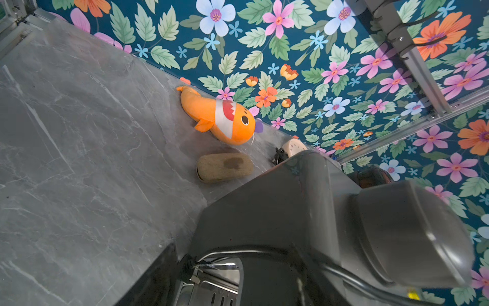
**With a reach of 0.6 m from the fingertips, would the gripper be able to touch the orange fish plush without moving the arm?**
yes

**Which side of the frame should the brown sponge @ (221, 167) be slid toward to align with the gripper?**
right

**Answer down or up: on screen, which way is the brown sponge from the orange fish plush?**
down

